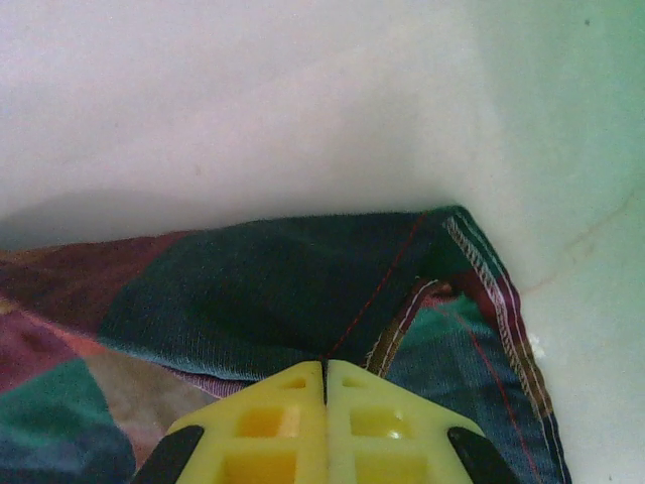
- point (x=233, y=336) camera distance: 4.8 in
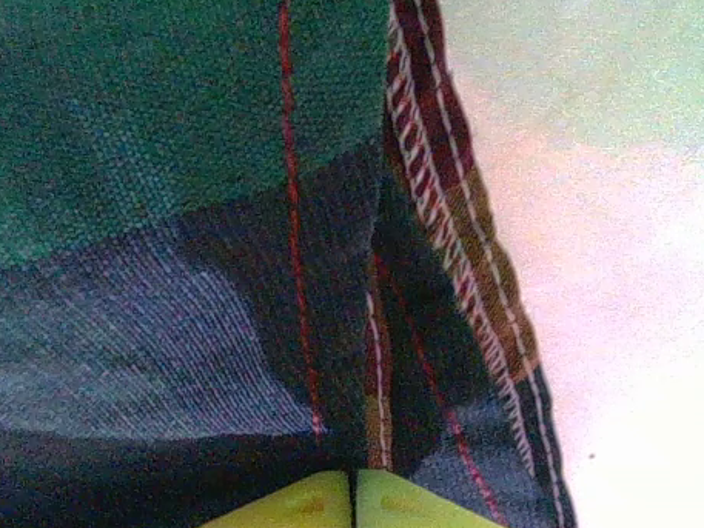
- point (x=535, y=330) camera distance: 3.9 in
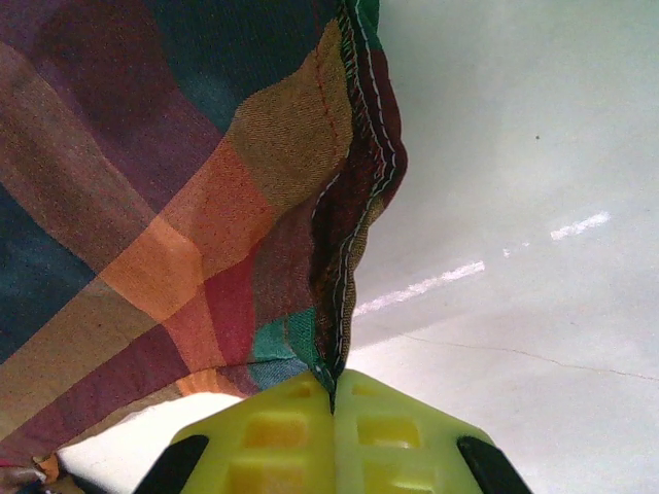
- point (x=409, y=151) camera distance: 5.3 in
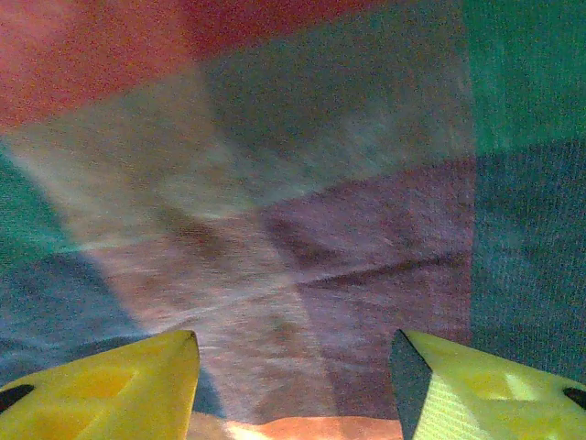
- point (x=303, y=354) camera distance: 5.3 in
